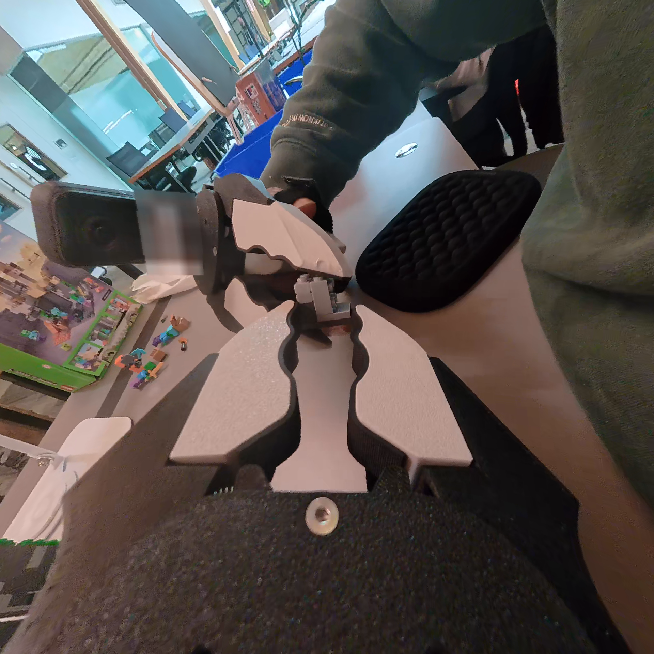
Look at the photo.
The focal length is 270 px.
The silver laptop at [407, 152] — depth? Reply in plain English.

Seen from the camera, the silver laptop at [407, 152] lies at a depth of 43.3 centimetres.

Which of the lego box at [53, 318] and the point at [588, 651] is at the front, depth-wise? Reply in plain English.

Of the lego box at [53, 318] and the point at [588, 651], the lower depth value goes to the point at [588, 651].

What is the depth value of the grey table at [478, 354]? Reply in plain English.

The grey table at [478, 354] is at a depth of 20.3 centimetres.

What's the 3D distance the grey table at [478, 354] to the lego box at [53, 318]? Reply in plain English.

From the grey table at [478, 354] to the lego box at [53, 318] it is 63.6 centimetres.

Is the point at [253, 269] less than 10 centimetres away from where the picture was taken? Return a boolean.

False

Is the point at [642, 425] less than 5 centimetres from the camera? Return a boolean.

False

